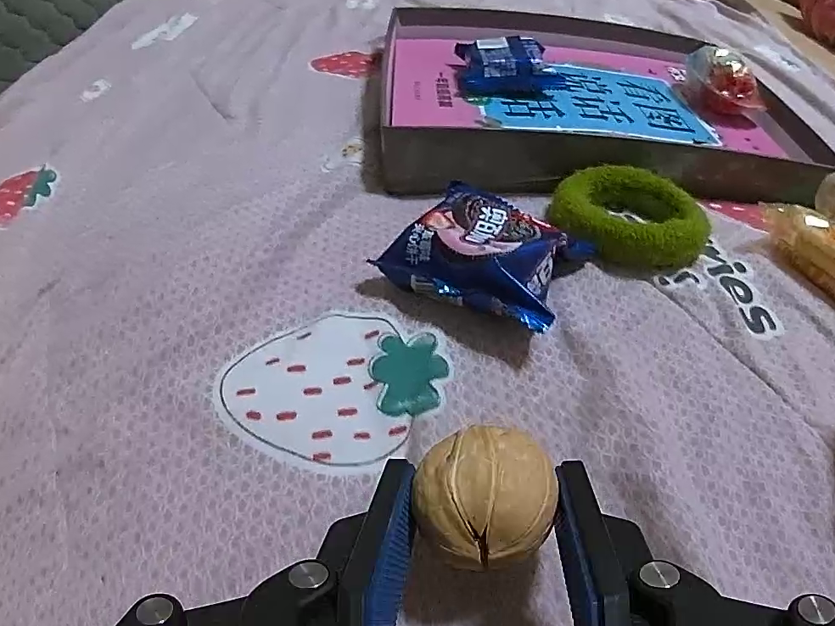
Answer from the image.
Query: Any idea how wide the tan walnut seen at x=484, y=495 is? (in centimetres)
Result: 3.1 cm
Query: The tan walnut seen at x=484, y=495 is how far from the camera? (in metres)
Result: 0.102 m
